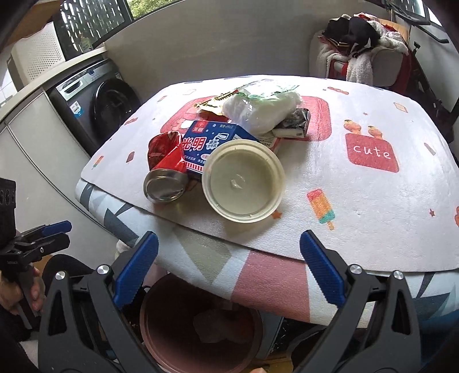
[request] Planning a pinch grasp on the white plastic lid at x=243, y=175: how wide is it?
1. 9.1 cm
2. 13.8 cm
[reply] 1.
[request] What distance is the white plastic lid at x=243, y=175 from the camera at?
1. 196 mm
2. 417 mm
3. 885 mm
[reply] 1.
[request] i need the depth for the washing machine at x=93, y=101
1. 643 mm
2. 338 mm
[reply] 1.
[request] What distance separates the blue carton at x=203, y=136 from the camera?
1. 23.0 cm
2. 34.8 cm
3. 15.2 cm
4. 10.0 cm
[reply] 1.
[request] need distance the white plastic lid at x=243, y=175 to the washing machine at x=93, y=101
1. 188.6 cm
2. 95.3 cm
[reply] 2.
